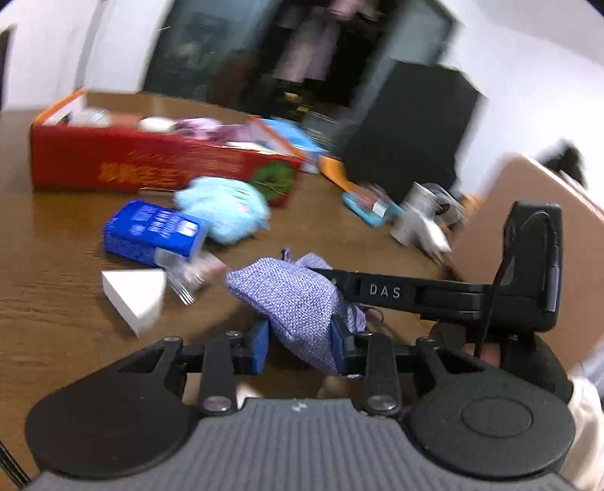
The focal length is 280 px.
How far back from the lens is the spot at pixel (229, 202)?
approximately 247 mm
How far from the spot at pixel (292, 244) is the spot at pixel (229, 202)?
approximately 85 mm
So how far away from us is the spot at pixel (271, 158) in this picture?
approximately 303 mm
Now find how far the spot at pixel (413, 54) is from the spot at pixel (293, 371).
approximately 2769 mm
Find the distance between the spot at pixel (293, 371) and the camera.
approximately 174 mm
